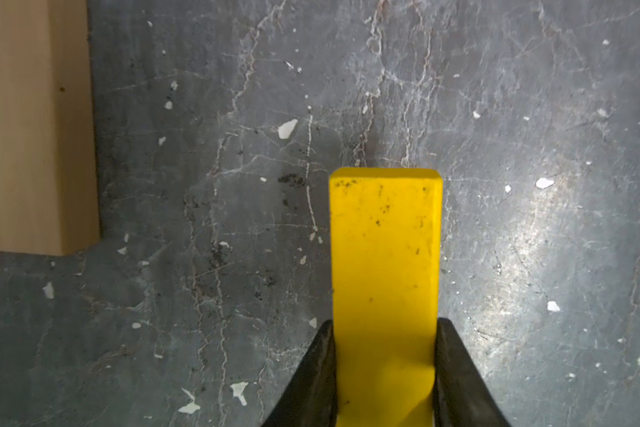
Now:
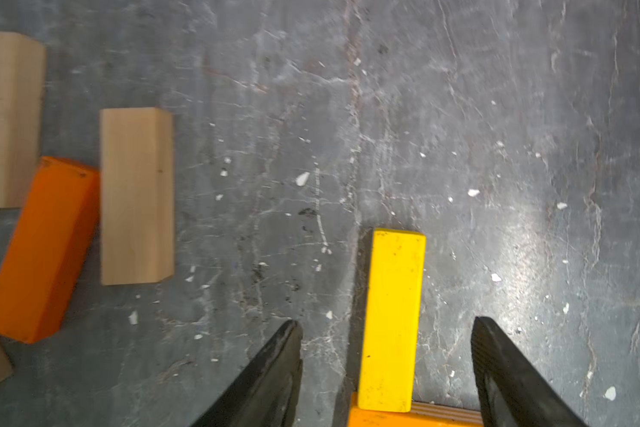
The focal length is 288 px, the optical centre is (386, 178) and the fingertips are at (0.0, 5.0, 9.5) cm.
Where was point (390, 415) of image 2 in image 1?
out of view
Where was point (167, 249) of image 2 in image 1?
[87, 206]
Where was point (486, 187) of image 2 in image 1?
[566, 177]
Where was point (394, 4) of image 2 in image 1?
out of view
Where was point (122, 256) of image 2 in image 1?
[10, 210]
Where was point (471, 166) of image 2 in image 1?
[549, 143]
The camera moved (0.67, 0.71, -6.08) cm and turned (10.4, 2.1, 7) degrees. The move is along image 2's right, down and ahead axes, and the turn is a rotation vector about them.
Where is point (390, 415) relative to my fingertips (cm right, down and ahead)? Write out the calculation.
Same point in image 1: out of view, so can't triangulate
Depth by eye ~ 15.6 cm
Right of the camera ~ 0.2 cm
Down from the camera ~ 12.1 cm
From the fingertips = (right, down, depth) - fingertips = (0.2, 12.1, 15.6) - (0.0, 5.0, 9.5) = (0.2, 7.1, 6.1) cm
Between the fingers? no
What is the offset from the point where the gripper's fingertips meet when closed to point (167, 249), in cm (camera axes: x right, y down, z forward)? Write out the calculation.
Same point in image 1: (87, 206)
Lens distortion: small
With the camera's turn undone = (87, 206) rotated by (-10.4, -2.1, -7) degrees = (58, 304)
Disparity in x = 58 - 167 = -109 px
Pixels from centre = 58 - 386 = -328 px
Depth = (focal length * move right - pixels from centre * move ahead) / disparity = (288 * 0.67 - (-328) * (-6.08)) / (-109) = (192.96 - 1994.24) / (-109) = -1801.28 / (-109) = 16.5 cm
Right of the camera ~ -12.6 cm
Down from the camera ~ 3.8 cm
From the fingertips = (right, down, depth) - fingertips = (-12.6, 3.8, 16.5) - (0.0, 5.0, 9.5) = (-12.6, -1.2, 7.0) cm
Between the fingers? no
